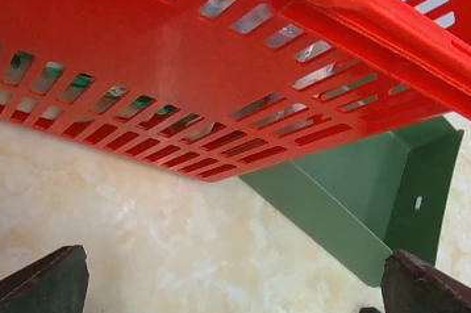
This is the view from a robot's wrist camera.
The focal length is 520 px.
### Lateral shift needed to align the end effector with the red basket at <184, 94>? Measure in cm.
Left 2.4cm

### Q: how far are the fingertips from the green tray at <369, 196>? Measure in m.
Roughly 0.389m

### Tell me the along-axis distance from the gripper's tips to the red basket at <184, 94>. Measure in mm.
Roughly 125mm

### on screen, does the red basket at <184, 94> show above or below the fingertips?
Above

